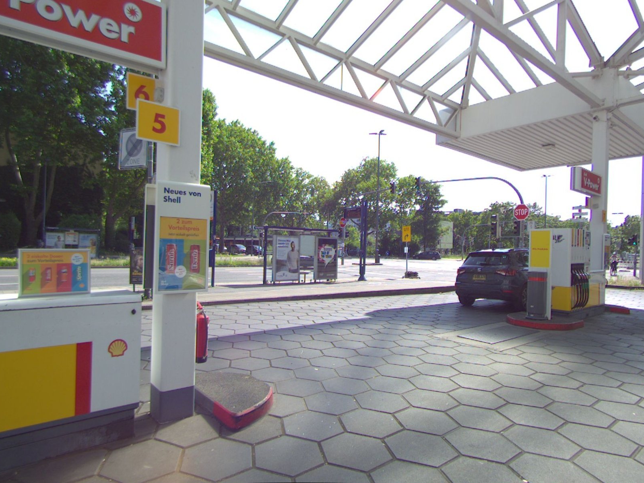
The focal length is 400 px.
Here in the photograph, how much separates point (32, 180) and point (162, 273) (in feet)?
132

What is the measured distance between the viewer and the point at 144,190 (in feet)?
11.1

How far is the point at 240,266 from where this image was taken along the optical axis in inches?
1012

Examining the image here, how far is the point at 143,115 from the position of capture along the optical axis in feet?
9.79

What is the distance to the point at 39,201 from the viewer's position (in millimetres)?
38399

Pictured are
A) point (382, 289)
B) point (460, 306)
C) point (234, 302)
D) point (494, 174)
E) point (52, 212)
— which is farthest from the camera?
point (52, 212)

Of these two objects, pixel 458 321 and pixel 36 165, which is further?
pixel 36 165

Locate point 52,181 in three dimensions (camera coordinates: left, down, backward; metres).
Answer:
(27.84, -5.99, -39.62)

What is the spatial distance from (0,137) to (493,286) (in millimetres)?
37169

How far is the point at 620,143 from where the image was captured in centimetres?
1379

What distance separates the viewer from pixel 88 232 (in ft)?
101

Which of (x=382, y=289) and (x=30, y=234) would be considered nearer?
(x=382, y=289)

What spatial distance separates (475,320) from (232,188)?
51.6 metres

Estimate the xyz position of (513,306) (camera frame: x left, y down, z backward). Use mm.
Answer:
(-4748, 1563, -10095)

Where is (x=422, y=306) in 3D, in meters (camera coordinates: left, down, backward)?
(-2.50, 1.56, -9.99)

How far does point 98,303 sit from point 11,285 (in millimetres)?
6913

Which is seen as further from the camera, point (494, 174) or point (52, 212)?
point (52, 212)

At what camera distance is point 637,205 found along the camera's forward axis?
19470 millimetres

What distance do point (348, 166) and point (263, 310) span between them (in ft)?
236

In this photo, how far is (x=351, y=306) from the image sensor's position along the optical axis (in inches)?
374

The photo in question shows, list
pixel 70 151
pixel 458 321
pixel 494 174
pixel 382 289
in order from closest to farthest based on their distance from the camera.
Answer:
pixel 458 321
pixel 382 289
pixel 494 174
pixel 70 151

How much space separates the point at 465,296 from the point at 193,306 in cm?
736

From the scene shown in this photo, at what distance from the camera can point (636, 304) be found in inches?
450
